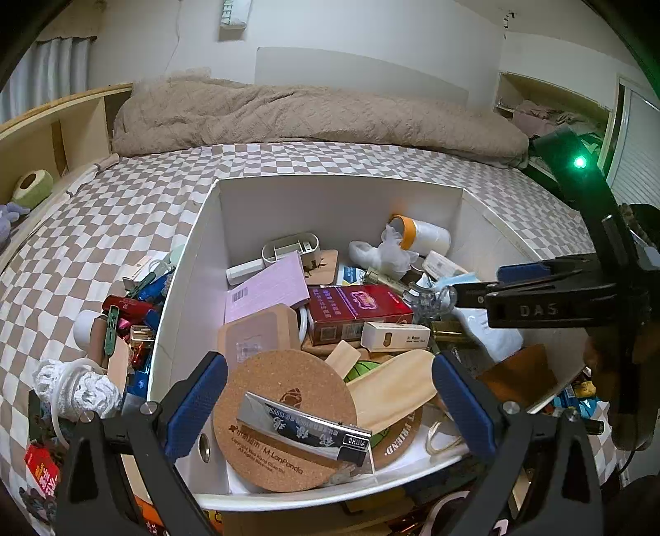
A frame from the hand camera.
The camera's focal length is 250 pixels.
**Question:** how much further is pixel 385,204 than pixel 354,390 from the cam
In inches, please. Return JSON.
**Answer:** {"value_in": 5.3}

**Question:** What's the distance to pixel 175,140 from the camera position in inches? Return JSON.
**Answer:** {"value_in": 25.0}

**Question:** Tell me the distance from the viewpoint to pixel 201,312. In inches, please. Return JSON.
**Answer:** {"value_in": 6.5}

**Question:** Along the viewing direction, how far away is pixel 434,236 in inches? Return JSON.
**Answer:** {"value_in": 11.4}

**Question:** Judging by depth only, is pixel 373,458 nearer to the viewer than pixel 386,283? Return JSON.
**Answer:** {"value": true}

